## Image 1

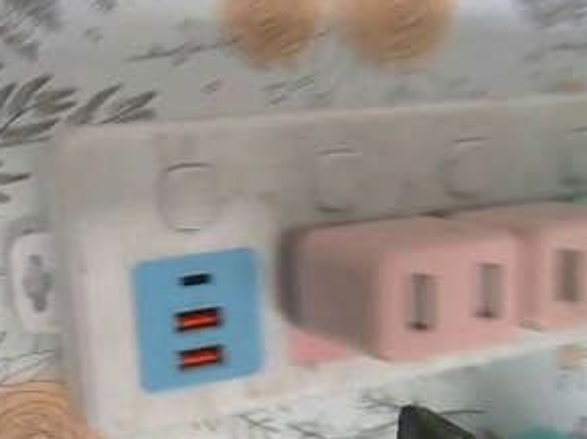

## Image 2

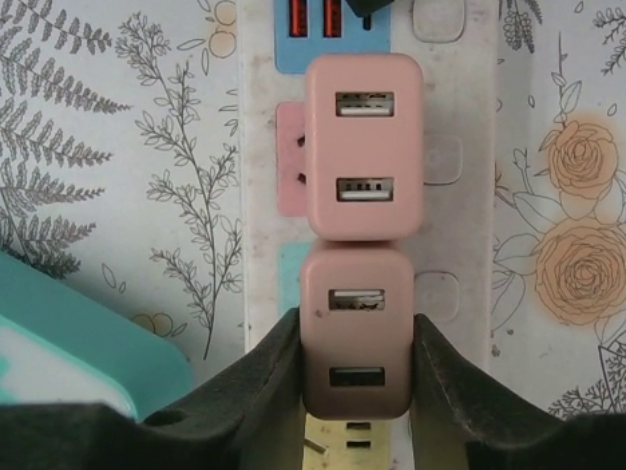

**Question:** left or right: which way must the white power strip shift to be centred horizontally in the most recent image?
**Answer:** left

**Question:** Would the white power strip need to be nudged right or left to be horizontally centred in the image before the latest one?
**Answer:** right

